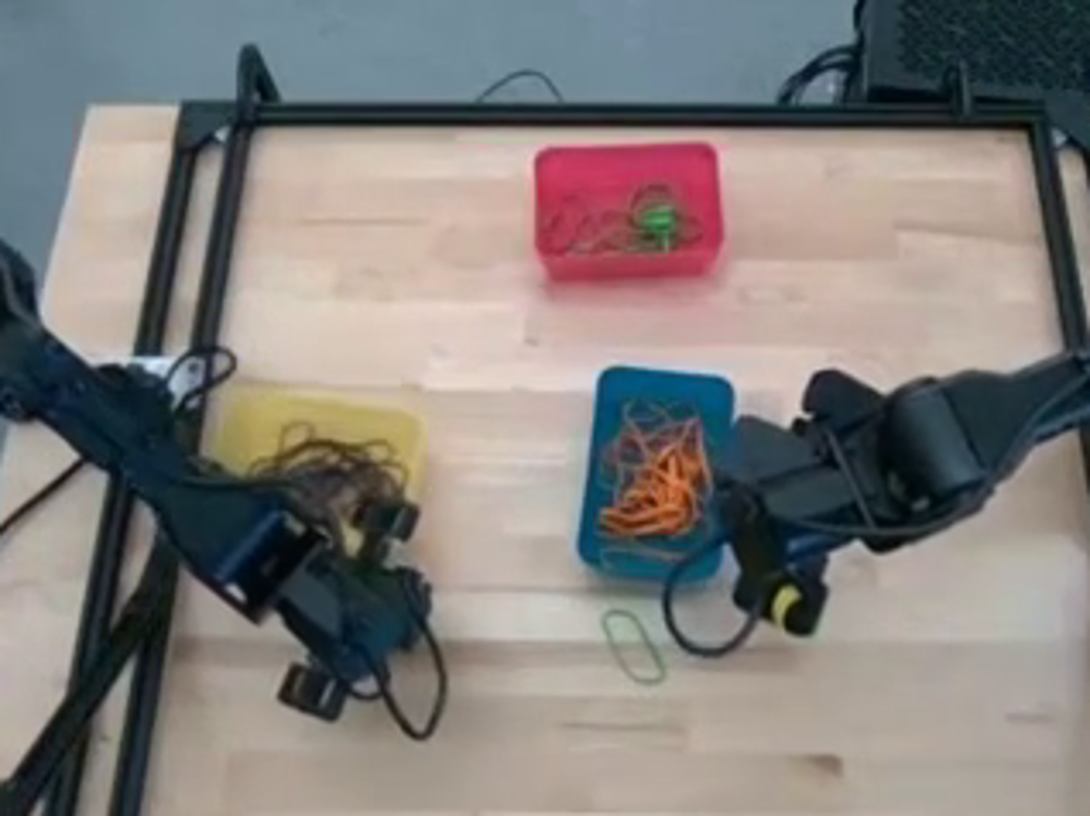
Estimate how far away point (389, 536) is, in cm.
90.1
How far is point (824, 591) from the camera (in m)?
0.76
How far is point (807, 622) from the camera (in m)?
0.74
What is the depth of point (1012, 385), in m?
0.62
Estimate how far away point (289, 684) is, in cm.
86.1
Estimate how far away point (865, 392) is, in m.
0.81
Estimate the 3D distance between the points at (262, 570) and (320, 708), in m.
0.13
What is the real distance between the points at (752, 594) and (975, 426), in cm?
21.3
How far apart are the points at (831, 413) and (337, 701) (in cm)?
44.5
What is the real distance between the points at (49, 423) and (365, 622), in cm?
24.5
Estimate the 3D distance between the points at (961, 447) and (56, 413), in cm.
54.4
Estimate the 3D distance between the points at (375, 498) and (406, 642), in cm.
13.5
